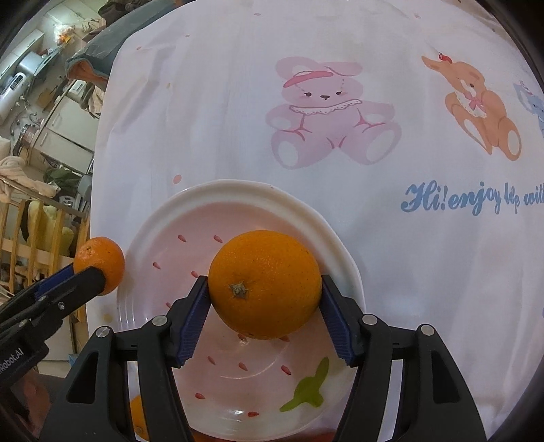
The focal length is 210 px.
Query: Could you estimate how far the large orange at 263,276 is from the camera, in centimeters? Digits only.
Result: 8.9
Query: Determine the physical width of the large orange at 263,276. Use centimeters. Digits only.
Result: 5.5
